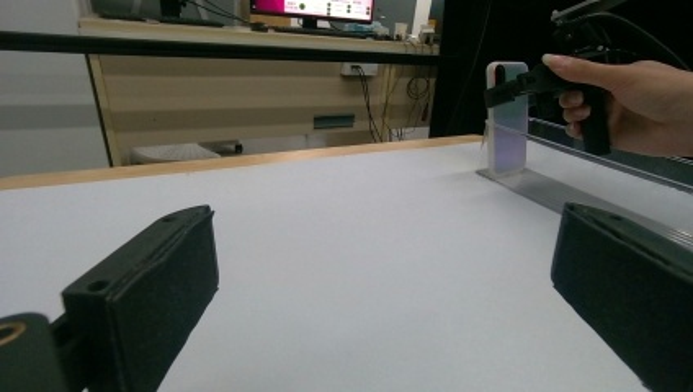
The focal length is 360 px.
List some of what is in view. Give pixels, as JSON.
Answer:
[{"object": "clear stand", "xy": [530, 183]}]

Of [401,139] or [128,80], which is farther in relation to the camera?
[401,139]

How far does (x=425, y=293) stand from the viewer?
0.253 m

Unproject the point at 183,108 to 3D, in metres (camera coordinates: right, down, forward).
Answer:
(-0.620, -0.332, 1.342)

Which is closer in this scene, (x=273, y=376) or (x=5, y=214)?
(x=273, y=376)

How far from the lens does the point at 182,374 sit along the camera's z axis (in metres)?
0.180

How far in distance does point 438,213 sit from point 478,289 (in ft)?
0.400

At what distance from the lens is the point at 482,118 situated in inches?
59.29

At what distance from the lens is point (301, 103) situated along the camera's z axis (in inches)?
60.83

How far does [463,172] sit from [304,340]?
357mm

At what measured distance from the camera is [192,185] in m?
0.385

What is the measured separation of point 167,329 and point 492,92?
0.448 metres

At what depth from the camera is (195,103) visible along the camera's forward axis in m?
1.351

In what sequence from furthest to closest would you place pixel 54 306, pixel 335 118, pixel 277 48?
pixel 335 118 → pixel 277 48 → pixel 54 306

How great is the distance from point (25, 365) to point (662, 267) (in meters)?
0.101

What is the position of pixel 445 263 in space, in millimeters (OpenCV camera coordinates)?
(80, 55, 289)

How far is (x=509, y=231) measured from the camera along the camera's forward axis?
347 millimetres

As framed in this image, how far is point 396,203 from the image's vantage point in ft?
1.267
